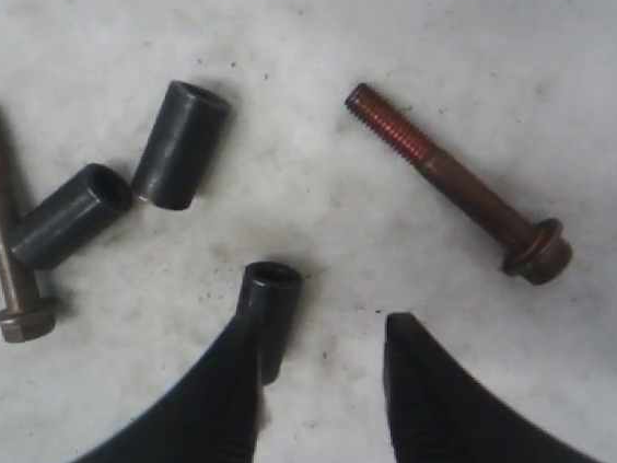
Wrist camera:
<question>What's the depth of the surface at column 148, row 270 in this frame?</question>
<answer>Approximately 17.9 centimeters.</answer>
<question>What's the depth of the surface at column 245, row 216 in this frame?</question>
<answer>Approximately 17.0 centimeters.</answer>
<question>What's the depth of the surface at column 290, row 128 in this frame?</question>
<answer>Approximately 16.0 centimeters.</answer>
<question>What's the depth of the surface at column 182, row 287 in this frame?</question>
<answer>Approximately 17.9 centimeters.</answer>
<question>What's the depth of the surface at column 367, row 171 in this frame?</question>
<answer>Approximately 16.1 centimeters.</answer>
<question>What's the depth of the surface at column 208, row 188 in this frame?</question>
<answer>Approximately 16.9 centimeters.</answer>
